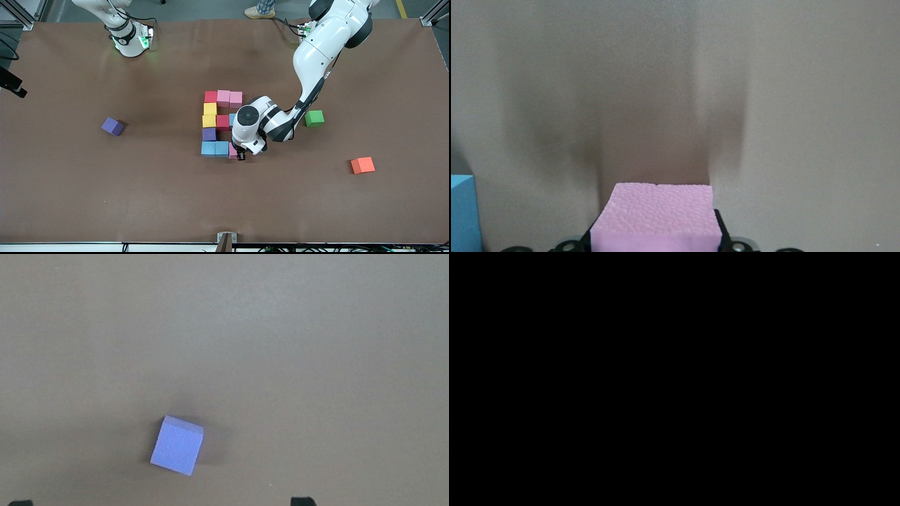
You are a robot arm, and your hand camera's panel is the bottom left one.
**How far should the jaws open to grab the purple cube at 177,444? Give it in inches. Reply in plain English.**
Around 2.4in, I'd say.

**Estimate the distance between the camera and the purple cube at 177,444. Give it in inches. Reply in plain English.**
I'd estimate 23.6in.

